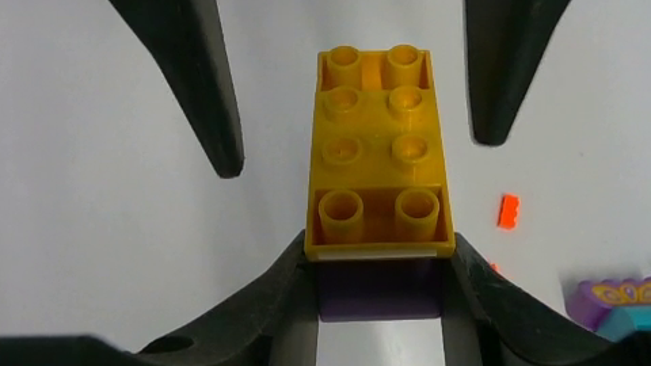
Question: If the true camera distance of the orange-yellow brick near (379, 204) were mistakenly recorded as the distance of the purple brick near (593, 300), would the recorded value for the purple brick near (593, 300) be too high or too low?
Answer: Too low

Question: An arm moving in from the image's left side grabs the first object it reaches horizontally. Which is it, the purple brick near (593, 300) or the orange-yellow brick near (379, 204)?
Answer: The orange-yellow brick

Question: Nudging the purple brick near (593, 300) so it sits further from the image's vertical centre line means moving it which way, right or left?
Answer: Right

